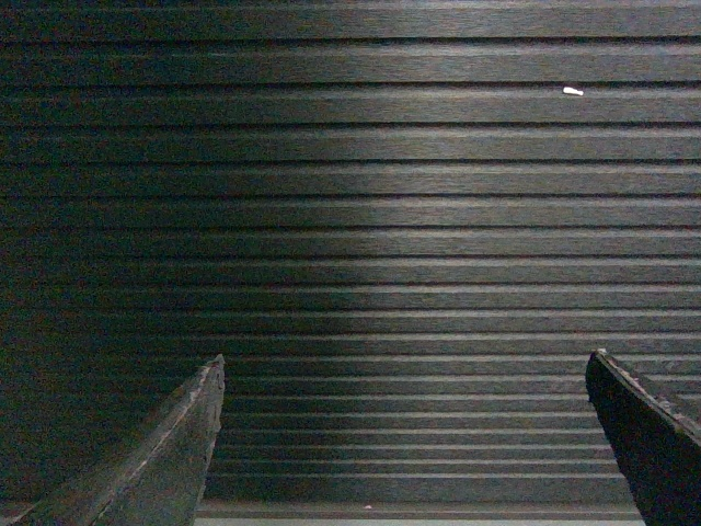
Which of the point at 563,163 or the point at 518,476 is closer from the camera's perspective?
the point at 563,163

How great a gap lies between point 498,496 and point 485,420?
0.079m

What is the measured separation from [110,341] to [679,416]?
38.5 cm

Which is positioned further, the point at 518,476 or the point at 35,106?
the point at 518,476

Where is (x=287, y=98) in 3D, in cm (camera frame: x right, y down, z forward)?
(-4.3, -10.6, 26.5)

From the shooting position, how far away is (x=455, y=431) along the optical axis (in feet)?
1.360

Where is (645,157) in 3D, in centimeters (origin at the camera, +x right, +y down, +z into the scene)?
(18.4, -7.4, 28.0)

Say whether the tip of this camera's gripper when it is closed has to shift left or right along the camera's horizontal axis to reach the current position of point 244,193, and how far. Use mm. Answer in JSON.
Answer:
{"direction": "left", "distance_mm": 86}

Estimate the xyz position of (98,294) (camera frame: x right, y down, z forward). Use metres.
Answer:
(-0.202, 0.017, 0.337)

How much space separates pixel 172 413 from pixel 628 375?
88 millimetres

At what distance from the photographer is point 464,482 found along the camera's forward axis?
42.5cm

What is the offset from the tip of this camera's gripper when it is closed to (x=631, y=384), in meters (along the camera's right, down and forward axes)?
(0.043, -0.001, -0.018)

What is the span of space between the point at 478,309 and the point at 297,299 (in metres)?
0.140

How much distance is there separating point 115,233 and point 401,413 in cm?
28.1

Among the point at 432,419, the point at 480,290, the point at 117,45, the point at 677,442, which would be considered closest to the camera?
the point at 677,442

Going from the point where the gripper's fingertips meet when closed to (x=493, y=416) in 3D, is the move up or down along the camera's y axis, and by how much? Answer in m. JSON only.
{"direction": "down", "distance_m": 0.111}

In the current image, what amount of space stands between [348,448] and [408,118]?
1.029ft

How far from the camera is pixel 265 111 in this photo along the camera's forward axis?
0.879ft

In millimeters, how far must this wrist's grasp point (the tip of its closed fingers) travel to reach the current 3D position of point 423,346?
267

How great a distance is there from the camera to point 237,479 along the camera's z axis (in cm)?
43.3

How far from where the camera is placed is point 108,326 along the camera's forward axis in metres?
0.351

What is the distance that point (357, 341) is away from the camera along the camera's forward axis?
360mm

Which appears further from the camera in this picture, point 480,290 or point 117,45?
point 480,290

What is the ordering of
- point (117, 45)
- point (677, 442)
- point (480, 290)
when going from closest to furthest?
1. point (677, 442)
2. point (117, 45)
3. point (480, 290)

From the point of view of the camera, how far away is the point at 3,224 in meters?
0.311

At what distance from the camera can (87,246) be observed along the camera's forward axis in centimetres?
31.7

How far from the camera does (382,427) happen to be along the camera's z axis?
41.4cm
